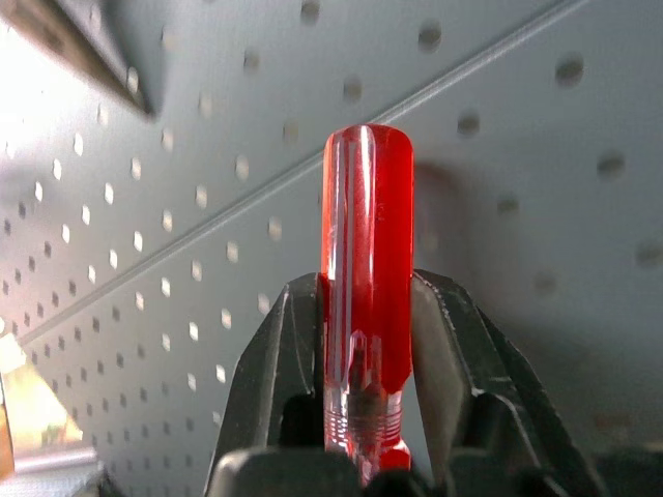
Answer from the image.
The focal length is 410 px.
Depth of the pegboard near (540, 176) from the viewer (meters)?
0.11 meters
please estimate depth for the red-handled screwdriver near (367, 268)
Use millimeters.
97 millimeters
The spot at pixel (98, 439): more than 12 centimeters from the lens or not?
yes
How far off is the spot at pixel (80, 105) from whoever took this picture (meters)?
0.18 meters
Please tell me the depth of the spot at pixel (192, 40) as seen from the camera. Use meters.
0.15 meters
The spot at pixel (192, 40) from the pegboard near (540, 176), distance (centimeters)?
13 centimeters
